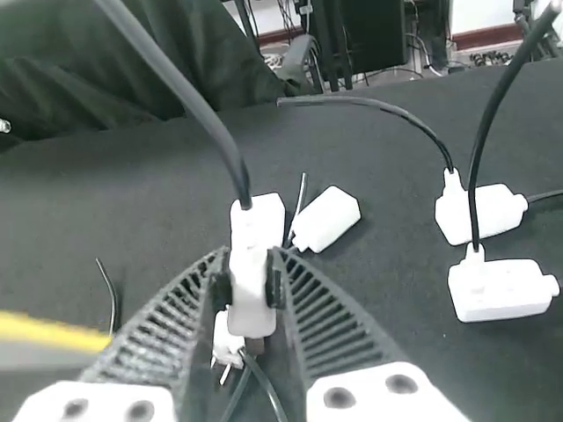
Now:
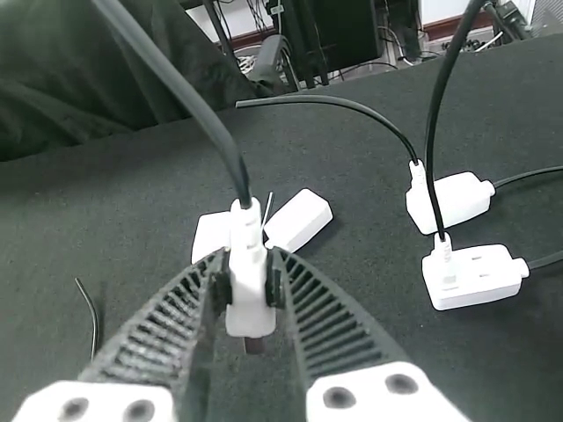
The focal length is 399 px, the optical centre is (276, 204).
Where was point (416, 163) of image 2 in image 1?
[451, 171]
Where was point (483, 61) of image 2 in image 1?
[520, 75]
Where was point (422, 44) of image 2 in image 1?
[450, 53]
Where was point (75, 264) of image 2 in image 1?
[97, 246]
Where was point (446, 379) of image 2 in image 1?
[467, 390]
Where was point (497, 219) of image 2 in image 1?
[527, 236]
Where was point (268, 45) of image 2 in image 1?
[297, 44]
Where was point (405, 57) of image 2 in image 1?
[431, 65]
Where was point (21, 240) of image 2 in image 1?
[45, 219]
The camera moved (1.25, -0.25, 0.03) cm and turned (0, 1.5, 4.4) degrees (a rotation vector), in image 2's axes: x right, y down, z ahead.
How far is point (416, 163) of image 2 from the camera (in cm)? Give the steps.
Match in image 1: (451, 171)
Lens distortion: small
With the camera's turn undone = (451, 171) rotated by (0, -1.5, -4.4) degrees = (436, 159)
Disparity in x = 436 - 416 = 20 px
Pixels from centre = 436 - 276 = 160 px
Depth = (focal length * move right - pixels from centre * move ahead) / disparity = (399 * 1.25 - 160 * 0.03) / 20 = (498.75 - 4.8) / 20 = 493.95 / 20 = 24.7 cm
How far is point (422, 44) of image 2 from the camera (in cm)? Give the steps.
Match in image 1: (450, 53)
Lens distortion: small
With the camera's turn undone = (450, 53) rotated by (0, -1.5, -4.4) degrees = (426, 42)
Disparity in x = 426 - 422 = 4 px, too small to triangulate
Depth by eye ≈ 131.0 cm
